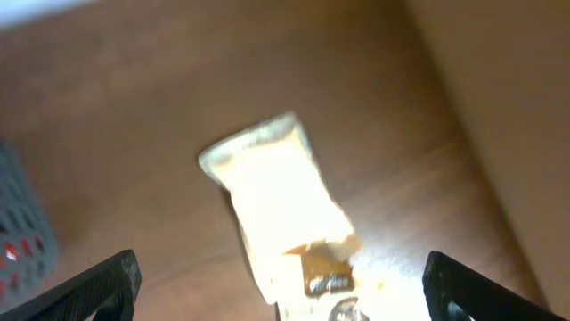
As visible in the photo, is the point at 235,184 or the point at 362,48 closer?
the point at 235,184

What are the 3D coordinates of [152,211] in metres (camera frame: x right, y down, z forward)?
(-0.179, 0.072, 0.398)

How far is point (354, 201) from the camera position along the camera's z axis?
44.5 cm

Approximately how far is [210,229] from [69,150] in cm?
22.0

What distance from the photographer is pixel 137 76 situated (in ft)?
1.357

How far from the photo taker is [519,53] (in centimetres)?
36.9

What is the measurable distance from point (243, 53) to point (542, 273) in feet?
1.967

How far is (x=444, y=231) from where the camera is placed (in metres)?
0.465

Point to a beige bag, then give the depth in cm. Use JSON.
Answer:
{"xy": [277, 196], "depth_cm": 40.8}

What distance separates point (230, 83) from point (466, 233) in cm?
44.8

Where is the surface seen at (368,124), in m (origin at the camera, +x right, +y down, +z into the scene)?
(0.137, -0.056, 0.462)

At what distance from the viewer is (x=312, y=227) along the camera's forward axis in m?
0.407

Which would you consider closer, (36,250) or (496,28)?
(36,250)

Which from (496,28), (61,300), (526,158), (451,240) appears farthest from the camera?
(451,240)

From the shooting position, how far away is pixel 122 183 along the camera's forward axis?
1.299ft

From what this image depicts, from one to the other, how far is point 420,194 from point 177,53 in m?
0.435

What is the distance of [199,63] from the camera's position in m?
0.429

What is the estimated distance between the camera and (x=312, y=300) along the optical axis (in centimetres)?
39.0
